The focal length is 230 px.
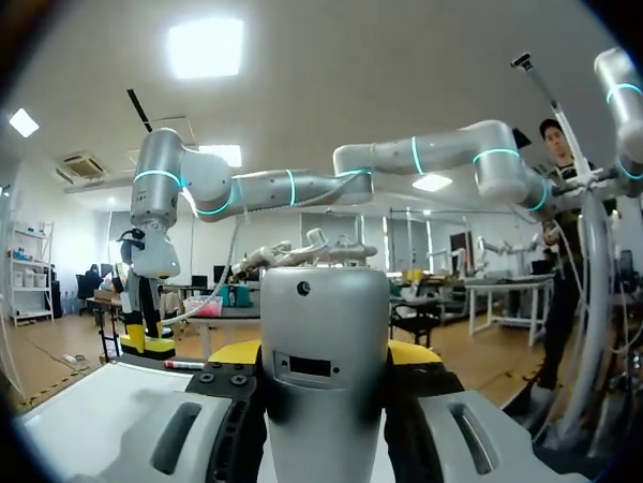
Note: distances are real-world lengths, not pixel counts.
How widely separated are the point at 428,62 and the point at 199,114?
2.30m

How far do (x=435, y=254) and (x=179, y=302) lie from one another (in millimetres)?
5056

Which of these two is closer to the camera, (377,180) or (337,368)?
(337,368)

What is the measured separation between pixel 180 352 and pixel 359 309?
3.06 m

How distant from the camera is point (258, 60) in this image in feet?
4.52

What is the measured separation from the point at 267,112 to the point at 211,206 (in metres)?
2.16

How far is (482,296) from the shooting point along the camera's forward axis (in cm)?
365.1

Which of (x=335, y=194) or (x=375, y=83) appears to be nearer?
(x=335, y=194)

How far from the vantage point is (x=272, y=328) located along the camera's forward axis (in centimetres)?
8.1

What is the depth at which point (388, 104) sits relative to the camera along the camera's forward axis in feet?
6.50

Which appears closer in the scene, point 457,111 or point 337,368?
point 337,368

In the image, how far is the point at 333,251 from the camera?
5.934ft

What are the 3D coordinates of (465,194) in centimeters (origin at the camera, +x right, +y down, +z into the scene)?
(318.6, -105.4, 423.7)

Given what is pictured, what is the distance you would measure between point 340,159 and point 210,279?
4.34m

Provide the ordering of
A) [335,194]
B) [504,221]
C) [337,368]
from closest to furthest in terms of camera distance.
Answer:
[337,368] → [335,194] → [504,221]

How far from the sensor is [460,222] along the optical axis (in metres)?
4.78

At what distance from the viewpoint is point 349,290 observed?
0.08 m

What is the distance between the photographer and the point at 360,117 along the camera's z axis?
88.27 inches

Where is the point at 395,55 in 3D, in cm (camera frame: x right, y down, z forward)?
(59.0, -152.9, 131.5)

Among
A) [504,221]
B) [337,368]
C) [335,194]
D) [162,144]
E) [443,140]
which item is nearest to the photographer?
[337,368]

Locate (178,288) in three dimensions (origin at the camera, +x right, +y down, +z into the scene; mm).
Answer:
(-2735, 873, 3649)

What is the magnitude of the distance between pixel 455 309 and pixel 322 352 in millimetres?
4581

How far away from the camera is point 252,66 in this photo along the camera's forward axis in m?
1.43
